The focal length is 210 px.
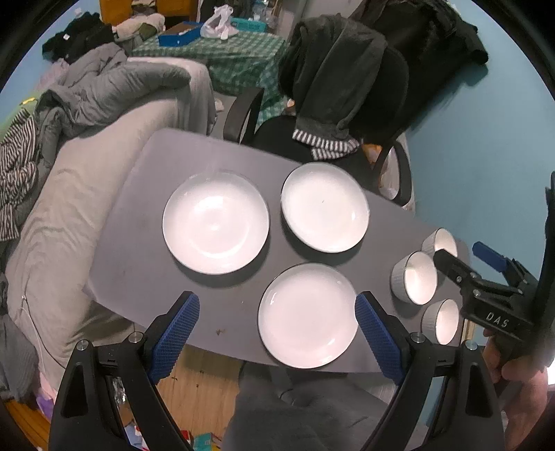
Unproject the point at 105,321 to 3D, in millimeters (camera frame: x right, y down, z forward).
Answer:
(-805, 402, 694)

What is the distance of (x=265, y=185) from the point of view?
0.376 m

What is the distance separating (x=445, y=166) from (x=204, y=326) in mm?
969

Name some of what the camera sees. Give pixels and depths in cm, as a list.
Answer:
- grey tabletop (138, 243): 29.9 cm

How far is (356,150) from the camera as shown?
72.2cm

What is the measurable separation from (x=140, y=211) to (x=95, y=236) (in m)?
0.355

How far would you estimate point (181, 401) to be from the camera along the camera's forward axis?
0.740 meters

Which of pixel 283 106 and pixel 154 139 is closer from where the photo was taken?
pixel 154 139

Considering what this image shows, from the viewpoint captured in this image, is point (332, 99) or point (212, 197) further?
point (332, 99)

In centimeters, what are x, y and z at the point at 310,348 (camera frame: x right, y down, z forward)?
(5.3, 18.4, 31.0)

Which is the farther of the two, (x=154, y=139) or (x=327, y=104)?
(x=327, y=104)

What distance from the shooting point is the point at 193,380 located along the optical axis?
0.792 meters

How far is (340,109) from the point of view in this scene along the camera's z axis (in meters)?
0.639

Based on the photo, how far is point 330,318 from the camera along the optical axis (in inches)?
13.09

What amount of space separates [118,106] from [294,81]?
671mm

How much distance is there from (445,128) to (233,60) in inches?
48.50

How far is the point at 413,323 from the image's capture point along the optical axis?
37.0 cm

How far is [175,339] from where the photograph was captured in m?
0.084
